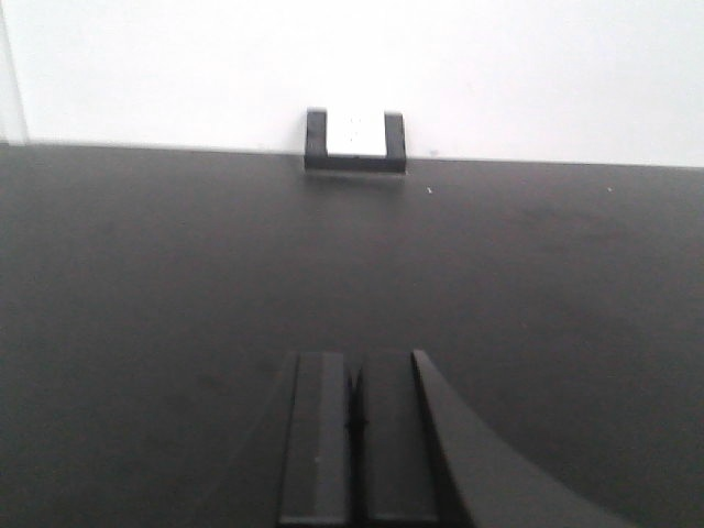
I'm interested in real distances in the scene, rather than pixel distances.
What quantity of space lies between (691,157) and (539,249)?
477 millimetres

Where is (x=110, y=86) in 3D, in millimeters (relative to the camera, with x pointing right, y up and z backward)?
(-350, 235, -799)

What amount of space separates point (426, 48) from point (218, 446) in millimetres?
650

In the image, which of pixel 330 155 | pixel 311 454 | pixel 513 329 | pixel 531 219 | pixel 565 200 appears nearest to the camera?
pixel 311 454

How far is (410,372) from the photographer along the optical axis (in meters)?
0.108

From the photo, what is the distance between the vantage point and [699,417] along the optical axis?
0.362 metres

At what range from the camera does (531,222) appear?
2.120ft

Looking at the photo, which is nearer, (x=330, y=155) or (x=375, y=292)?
(x=375, y=292)

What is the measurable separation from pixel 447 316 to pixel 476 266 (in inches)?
4.02

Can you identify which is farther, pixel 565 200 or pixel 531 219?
pixel 565 200

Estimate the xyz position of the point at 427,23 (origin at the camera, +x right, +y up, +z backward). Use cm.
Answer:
(10.8, 31.8, -77.8)

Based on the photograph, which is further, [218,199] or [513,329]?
[218,199]

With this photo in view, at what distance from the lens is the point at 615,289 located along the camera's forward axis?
509 millimetres

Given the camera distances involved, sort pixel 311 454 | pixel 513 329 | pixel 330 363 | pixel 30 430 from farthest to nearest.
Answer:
pixel 513 329 → pixel 30 430 → pixel 330 363 → pixel 311 454

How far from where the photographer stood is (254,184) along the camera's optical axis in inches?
28.24

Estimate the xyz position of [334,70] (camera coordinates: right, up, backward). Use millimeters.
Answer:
(-24, 259, -802)

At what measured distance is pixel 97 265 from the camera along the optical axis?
50.3 cm

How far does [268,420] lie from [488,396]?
0.305 m

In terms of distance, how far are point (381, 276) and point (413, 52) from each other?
1.394 ft

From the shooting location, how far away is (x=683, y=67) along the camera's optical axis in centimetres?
81.7

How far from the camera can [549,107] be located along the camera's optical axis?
2.744 ft

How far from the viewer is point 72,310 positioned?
17.14 inches

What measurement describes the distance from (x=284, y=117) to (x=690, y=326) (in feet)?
1.953
